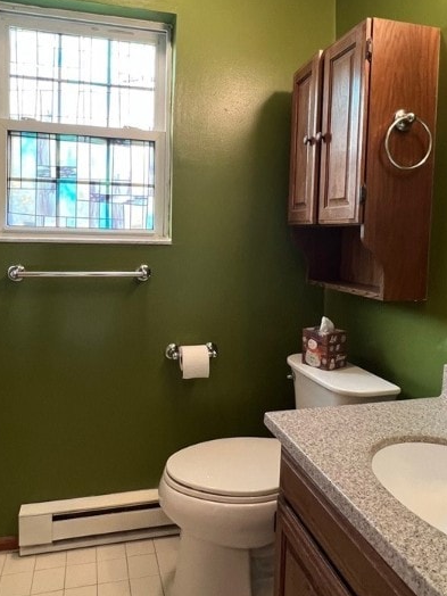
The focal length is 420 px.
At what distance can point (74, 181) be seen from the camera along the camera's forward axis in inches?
63.9

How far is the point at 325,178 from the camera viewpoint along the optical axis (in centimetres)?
144

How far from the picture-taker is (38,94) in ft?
5.11

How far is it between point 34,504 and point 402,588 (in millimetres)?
1457

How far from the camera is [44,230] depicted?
63.2 inches

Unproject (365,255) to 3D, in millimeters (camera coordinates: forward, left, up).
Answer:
(1553, -506, 160)

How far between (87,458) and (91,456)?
0.06 ft

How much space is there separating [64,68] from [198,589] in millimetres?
1918

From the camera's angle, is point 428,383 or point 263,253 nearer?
point 428,383

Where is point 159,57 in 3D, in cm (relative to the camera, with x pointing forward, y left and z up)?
(168, 27, 101)

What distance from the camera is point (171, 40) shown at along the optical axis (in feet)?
5.41

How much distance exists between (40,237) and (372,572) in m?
1.40

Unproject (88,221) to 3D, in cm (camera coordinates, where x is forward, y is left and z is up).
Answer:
(166, 55, 31)

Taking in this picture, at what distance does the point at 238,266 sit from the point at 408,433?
94cm

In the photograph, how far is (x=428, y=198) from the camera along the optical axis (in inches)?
50.6

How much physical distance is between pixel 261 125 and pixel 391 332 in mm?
951

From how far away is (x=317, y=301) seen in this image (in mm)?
1893

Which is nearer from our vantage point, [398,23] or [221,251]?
[398,23]

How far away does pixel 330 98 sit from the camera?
140 cm

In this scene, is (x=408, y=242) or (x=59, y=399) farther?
(x=59, y=399)

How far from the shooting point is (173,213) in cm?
167
